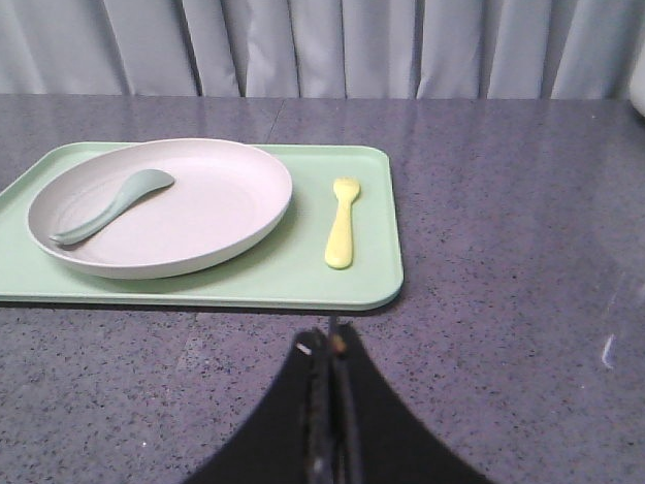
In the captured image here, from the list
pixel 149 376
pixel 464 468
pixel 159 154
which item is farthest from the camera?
pixel 159 154

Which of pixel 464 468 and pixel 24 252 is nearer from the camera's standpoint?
pixel 464 468

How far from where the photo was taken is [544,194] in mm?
502

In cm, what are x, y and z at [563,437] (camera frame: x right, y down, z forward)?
(13.1, 10.6, 28.3)

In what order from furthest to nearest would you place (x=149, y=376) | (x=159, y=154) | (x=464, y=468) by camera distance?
(x=159, y=154), (x=149, y=376), (x=464, y=468)

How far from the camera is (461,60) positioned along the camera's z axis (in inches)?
27.60

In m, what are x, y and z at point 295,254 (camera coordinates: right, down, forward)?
(-0.022, 0.010, 0.422)

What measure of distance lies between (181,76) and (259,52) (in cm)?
12.3

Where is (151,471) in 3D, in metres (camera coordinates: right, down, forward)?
(-0.090, 0.120, 0.270)

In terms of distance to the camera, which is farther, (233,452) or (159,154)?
(159,154)

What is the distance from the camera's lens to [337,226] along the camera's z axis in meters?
0.445

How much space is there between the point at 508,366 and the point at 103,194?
39.0 centimetres

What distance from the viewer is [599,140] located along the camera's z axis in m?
0.605

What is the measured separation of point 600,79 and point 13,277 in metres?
0.743

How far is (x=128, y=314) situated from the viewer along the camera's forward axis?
36.9 centimetres

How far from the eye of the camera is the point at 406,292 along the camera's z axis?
38.4 cm

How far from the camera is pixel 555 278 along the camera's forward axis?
396 mm

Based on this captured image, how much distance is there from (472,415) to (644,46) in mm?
556

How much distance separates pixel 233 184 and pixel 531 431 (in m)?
0.352

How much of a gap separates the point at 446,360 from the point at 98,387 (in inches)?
8.56

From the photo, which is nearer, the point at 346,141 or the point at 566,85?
the point at 346,141

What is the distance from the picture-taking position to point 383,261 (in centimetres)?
41.1

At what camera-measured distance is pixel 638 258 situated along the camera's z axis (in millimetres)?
414
